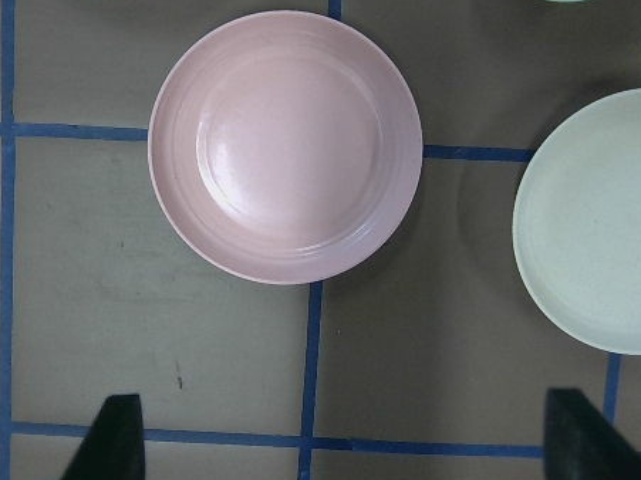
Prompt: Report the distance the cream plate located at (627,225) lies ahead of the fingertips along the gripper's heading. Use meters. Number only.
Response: 0.342

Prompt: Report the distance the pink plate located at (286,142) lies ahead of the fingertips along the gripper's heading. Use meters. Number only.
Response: 0.344

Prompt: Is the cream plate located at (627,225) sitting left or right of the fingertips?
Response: right

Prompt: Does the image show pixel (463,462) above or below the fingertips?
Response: below

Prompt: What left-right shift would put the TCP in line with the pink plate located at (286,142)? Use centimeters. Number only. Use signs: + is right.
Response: -1.4

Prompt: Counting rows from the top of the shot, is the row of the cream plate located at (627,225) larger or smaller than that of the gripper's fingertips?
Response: smaller

